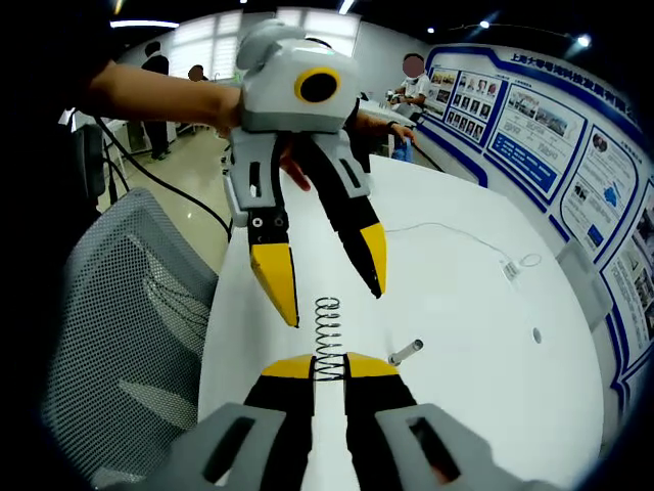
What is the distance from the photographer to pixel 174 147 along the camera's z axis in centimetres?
232.0

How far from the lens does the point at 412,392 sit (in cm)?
20.3

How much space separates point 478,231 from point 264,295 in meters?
0.55

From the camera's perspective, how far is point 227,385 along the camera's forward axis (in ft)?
0.58

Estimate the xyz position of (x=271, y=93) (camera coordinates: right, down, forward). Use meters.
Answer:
(-0.034, -0.091, 0.095)

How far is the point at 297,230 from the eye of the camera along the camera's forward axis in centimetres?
35.5

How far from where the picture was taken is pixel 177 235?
8.18 inches

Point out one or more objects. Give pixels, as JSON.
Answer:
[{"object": "spring", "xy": [327, 343]}, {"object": "mesh chair", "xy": [133, 338]}]

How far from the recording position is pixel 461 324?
279 millimetres

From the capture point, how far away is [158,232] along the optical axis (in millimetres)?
182

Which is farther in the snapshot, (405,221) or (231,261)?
(405,221)

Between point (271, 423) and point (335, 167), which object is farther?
point (335, 167)

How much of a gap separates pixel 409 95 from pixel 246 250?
8.686 ft

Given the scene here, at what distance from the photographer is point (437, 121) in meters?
2.90

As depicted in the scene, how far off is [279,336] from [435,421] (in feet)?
0.69

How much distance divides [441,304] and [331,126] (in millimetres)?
295

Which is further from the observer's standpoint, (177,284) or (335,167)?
(177,284)

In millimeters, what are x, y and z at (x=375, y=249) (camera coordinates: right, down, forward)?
(29, -3, 140)
